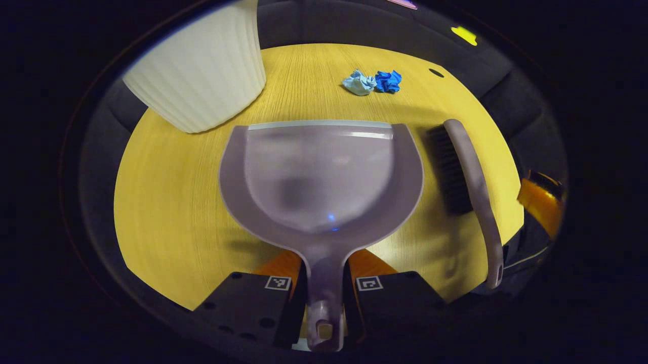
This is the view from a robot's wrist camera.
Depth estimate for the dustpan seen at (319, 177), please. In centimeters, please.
16.5 cm

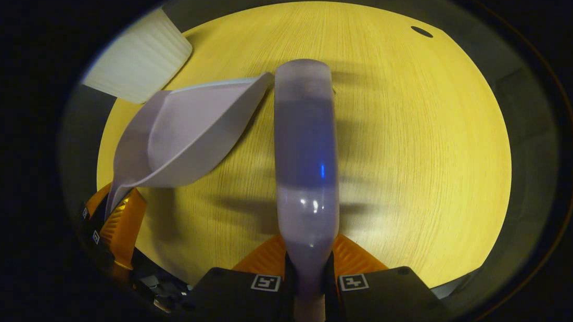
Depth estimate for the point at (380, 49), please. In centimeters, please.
13.7 cm

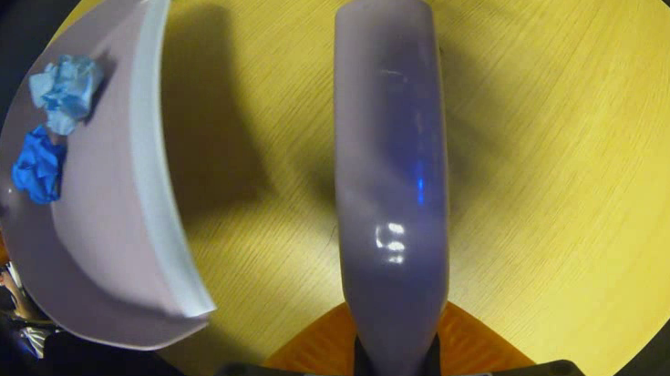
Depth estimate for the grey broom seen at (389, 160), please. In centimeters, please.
9.3 cm

